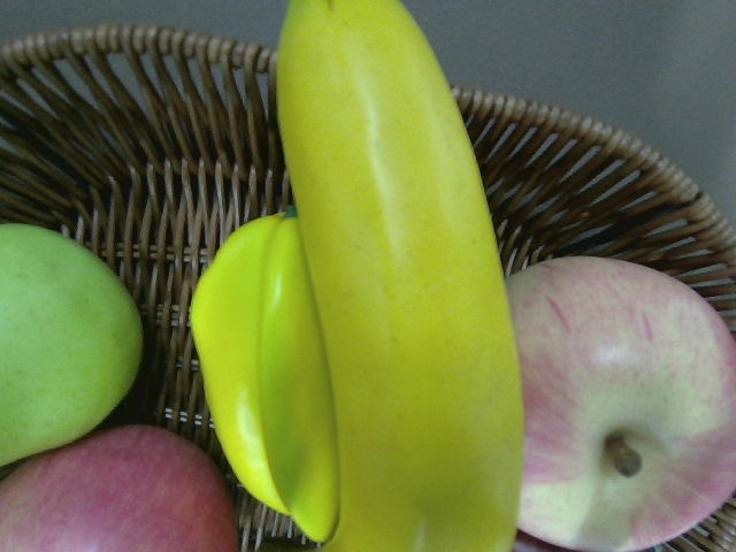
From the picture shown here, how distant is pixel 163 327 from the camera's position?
0.192m

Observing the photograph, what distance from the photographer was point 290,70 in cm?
11.6

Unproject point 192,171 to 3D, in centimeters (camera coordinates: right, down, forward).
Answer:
(-6.0, -3.5, 18.0)

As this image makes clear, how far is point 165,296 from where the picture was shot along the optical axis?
0.633ft

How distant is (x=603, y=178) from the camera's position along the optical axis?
6.26 inches

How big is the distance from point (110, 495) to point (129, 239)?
0.274ft

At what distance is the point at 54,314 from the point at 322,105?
0.093 m

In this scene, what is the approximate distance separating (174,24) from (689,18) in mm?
174

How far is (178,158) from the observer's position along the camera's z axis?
7.01 inches

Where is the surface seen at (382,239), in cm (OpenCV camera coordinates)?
(0.3, -0.7, 10.6)

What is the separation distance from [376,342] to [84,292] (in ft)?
0.301

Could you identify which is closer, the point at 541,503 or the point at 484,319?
the point at 484,319

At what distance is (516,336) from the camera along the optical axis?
0.136 metres

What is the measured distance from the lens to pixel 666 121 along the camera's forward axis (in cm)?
18.9

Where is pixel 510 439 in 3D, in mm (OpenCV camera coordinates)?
(30, 36, 114)

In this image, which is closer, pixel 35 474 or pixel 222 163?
pixel 35 474

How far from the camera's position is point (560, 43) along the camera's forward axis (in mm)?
181

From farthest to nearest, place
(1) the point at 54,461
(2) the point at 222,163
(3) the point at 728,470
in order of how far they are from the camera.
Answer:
(2) the point at 222,163 → (1) the point at 54,461 → (3) the point at 728,470

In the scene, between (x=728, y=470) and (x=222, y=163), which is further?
(x=222, y=163)

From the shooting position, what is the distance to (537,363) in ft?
0.429

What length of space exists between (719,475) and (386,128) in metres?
0.119

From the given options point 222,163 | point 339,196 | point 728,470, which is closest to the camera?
point 339,196

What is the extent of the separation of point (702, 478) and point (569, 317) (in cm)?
5.2
